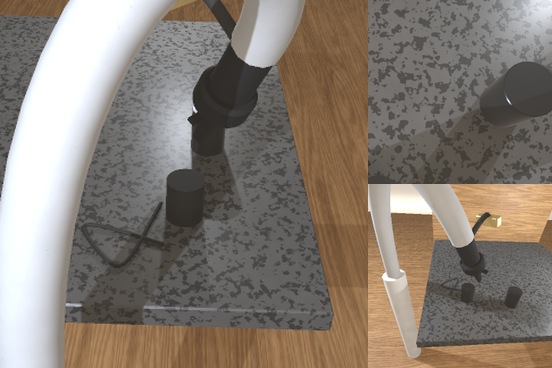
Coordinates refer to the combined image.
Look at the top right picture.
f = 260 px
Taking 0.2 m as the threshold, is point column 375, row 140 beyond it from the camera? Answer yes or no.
Yes.

